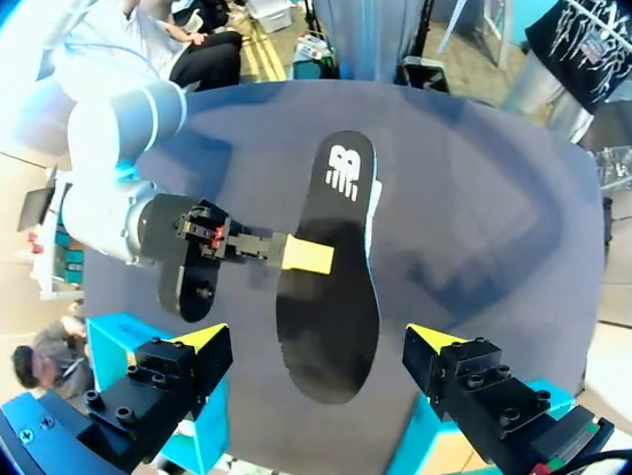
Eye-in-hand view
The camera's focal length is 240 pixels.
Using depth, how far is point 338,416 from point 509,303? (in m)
0.423 metres
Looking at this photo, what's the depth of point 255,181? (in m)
0.478 metres
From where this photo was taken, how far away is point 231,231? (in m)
0.194 metres
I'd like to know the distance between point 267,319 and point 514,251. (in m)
0.523 metres
